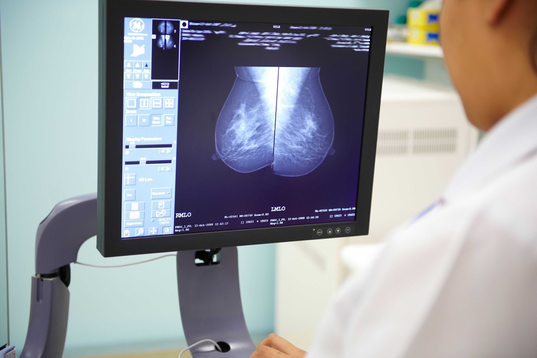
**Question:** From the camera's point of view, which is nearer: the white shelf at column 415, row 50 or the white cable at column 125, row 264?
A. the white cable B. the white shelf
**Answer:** A. the white cable

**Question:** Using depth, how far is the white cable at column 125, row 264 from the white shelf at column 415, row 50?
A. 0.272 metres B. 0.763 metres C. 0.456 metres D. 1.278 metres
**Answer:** D. 1.278 metres

